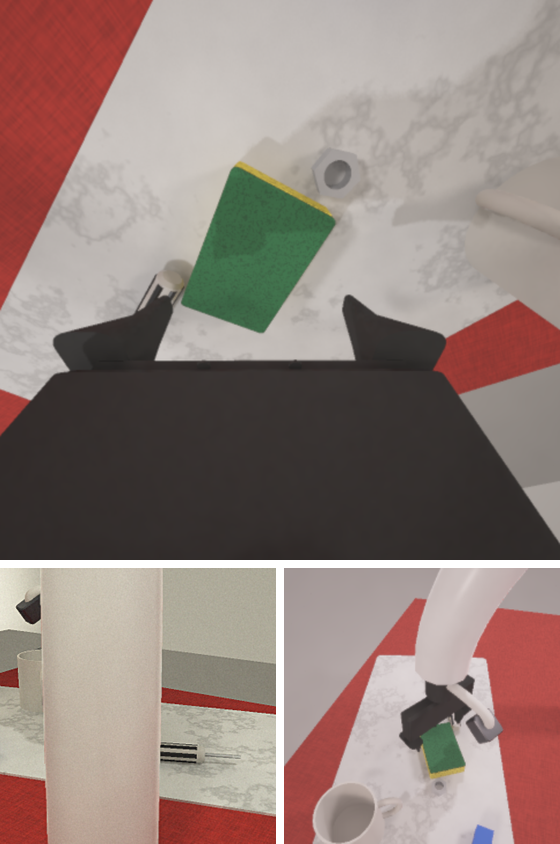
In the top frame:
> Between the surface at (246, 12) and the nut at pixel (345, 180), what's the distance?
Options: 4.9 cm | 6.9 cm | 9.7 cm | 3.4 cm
9.7 cm
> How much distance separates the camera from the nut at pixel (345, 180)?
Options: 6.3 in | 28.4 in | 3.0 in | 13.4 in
6.3 in
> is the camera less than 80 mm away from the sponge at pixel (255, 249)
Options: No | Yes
No
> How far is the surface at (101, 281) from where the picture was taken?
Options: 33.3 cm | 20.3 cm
20.3 cm
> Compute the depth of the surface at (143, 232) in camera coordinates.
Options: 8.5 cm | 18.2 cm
18.2 cm
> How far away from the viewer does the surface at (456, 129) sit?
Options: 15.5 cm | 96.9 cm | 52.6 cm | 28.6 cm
15.5 cm
